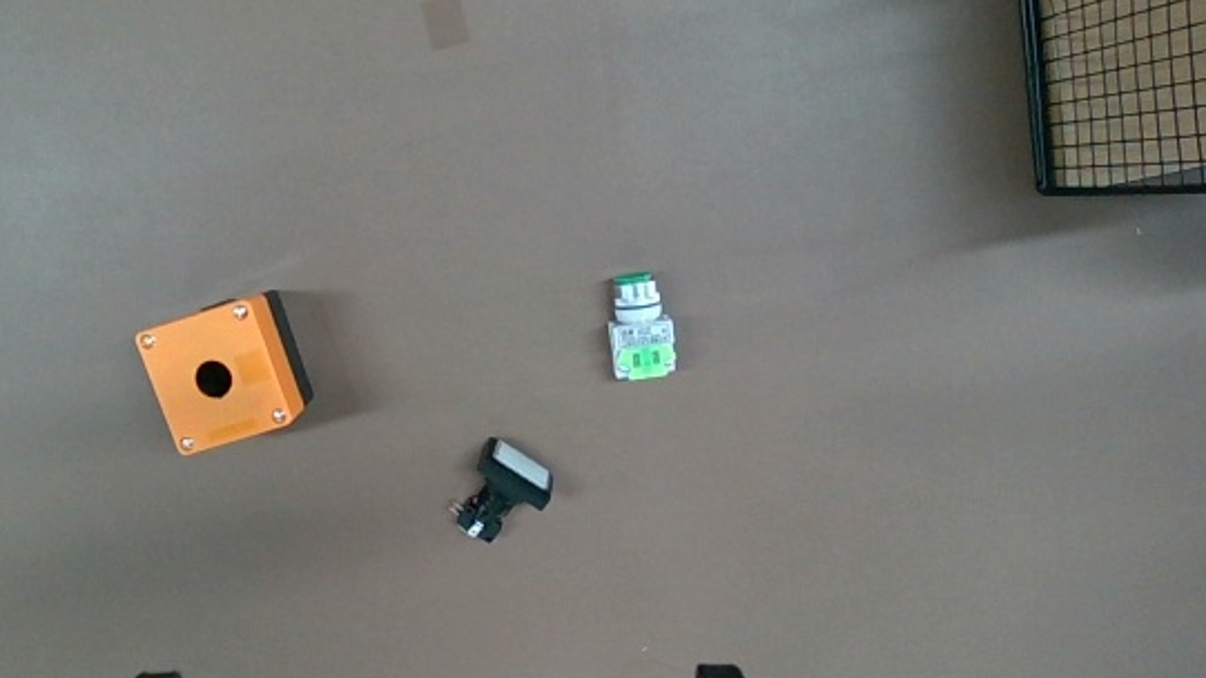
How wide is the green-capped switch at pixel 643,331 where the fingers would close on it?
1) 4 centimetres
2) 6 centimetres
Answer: 1) 4 centimetres
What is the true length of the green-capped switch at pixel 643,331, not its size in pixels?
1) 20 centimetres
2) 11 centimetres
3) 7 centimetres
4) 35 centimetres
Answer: 3) 7 centimetres
